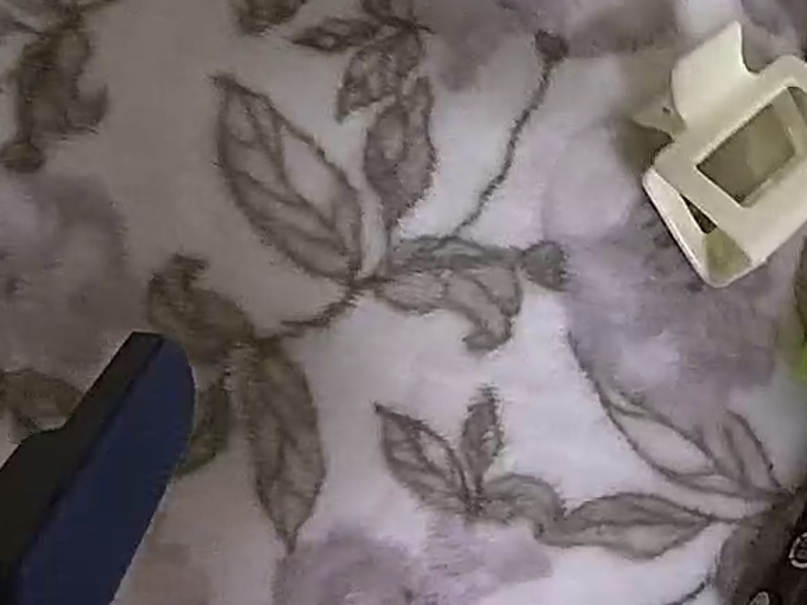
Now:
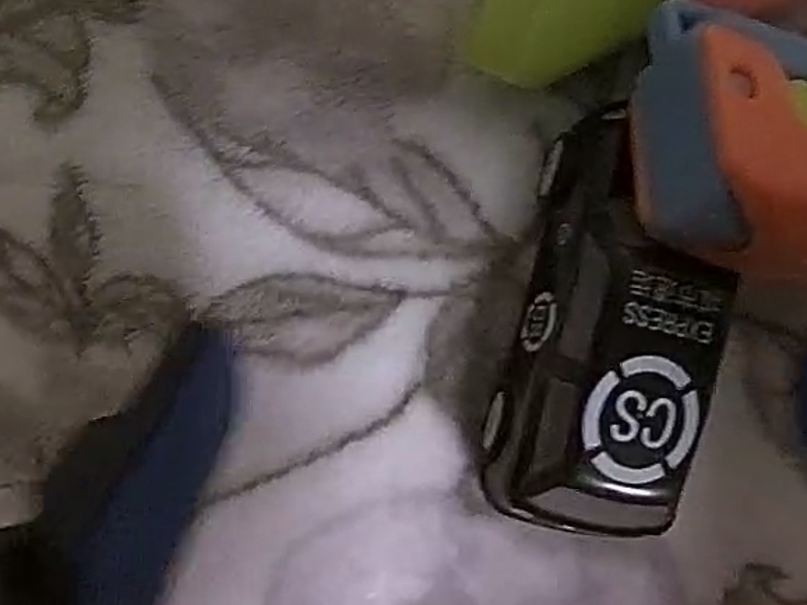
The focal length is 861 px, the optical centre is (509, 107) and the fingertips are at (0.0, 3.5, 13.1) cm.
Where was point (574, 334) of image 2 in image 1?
out of view
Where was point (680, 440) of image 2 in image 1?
out of view
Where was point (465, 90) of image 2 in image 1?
[780, 386]
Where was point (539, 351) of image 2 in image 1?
out of view
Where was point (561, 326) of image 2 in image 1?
out of view
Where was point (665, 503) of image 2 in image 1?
out of view
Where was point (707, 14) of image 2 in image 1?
out of view
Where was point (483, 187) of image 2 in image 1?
[777, 454]
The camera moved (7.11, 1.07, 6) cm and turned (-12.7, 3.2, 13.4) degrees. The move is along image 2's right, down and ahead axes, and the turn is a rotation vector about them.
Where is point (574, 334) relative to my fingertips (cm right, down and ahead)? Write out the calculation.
In image 1: out of view, so can't triangulate
Depth by eye ≈ 12.1 cm
Right of the camera = (x - centre x) × depth / focal length = (574 - 509) × 12.1 / 861 = 0.9 cm
Down from the camera = (y - centre y) × depth / focal length = (334 - 107) × 12.1 / 861 = 3.2 cm
Offset = (right, down, depth) - fingertips = (0.9, 3.2, 12.1) - (0.0, 3.5, 13.1) = (0.9, -0.3, -1.0) cm
Would the fingertips close on that exact spot? yes
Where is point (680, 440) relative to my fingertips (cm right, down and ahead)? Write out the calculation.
In image 1: out of view, so can't triangulate
Depth by eye ≈ 11.6 cm
Right of the camera ≈ 2.5 cm
Down from the camera ≈ 4.8 cm
Offset = (right, down, depth) - fingertips = (2.5, 4.8, 11.6) - (0.0, 3.5, 13.1) = (2.5, 1.3, -1.5) cm
Would the fingertips close on that exact spot? maybe
